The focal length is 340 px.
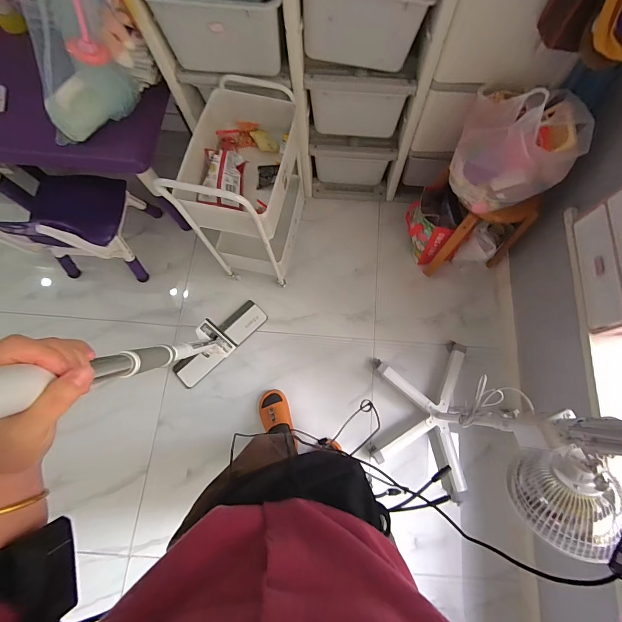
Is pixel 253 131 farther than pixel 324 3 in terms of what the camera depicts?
Yes

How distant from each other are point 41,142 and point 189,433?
4.149ft

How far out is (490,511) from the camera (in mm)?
1180

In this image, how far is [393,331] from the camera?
1.355 meters

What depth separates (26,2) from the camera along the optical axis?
0.826m

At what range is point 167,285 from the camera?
4.786ft

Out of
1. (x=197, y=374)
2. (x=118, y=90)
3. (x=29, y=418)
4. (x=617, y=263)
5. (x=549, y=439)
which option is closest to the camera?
(x=29, y=418)

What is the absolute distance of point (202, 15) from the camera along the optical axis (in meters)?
0.823

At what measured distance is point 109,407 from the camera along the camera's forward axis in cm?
152.2

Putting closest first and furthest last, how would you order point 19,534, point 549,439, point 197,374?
point 19,534 < point 549,439 < point 197,374

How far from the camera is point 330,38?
88.0cm

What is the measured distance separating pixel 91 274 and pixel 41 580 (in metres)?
1.467

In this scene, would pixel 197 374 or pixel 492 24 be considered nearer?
pixel 492 24

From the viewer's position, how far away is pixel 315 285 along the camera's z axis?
142.5 centimetres

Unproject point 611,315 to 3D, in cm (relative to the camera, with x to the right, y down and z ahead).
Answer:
(75.1, 1.0, 77.6)

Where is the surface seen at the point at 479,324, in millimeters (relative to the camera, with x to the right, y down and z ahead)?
(704, 54, 1338)

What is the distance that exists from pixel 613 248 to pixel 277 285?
1093mm

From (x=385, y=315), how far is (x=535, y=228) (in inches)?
24.71

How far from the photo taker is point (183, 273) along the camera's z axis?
146.7 centimetres

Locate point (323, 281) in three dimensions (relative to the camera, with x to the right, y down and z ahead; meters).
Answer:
(0.063, -0.128, 1.432)

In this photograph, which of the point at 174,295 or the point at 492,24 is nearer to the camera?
the point at 492,24

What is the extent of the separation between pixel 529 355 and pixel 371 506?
3.176 feet

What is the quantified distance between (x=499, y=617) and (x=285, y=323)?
4.238 ft
